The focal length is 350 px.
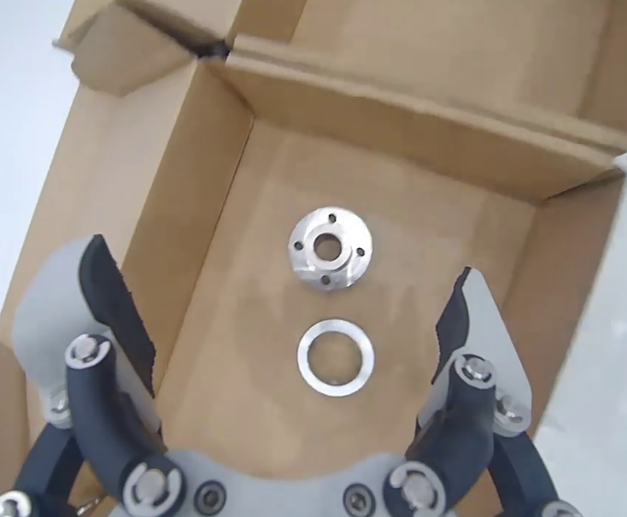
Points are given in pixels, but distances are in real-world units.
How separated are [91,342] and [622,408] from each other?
0.945 feet

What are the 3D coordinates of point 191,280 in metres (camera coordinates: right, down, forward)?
(-0.089, 0.016, 0.251)

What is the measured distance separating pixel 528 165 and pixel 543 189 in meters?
0.027

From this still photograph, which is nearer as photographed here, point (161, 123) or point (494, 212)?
point (161, 123)

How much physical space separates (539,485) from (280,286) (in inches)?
7.46

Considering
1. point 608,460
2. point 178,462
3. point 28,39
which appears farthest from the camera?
point 28,39

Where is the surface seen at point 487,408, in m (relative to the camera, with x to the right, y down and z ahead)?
(0.037, 0.031, 0.076)

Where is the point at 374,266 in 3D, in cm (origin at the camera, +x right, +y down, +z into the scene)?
(4.1, 0.5, 24.0)

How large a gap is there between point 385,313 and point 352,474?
0.178m

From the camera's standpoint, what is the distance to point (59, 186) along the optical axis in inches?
14.17

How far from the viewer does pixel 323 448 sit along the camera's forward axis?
0.238m

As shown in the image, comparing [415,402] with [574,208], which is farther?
[415,402]

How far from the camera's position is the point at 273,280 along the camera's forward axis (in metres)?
0.249

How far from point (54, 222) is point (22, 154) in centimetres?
106.0

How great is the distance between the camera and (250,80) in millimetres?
203

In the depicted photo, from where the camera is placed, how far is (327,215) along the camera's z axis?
0.237 meters

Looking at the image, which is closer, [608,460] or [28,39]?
[608,460]

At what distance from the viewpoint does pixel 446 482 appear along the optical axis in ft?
0.212

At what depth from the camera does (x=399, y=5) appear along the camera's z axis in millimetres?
248

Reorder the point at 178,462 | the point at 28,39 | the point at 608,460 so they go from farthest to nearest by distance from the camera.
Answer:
the point at 28,39 > the point at 608,460 > the point at 178,462

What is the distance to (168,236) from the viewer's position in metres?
0.223

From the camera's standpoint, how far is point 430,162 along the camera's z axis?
0.751 ft

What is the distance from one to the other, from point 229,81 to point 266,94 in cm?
2.6
